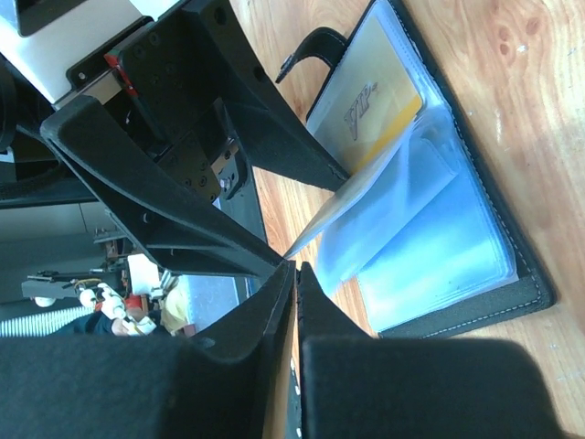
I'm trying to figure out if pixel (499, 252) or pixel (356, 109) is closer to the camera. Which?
pixel (499, 252)

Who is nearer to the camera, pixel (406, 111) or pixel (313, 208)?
pixel (406, 111)

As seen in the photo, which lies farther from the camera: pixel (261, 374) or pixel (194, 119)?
pixel (194, 119)

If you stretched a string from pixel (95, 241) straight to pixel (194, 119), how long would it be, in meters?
4.999

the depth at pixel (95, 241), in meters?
4.668

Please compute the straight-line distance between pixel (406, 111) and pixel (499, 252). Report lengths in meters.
0.074

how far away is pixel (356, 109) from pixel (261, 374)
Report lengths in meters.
0.167

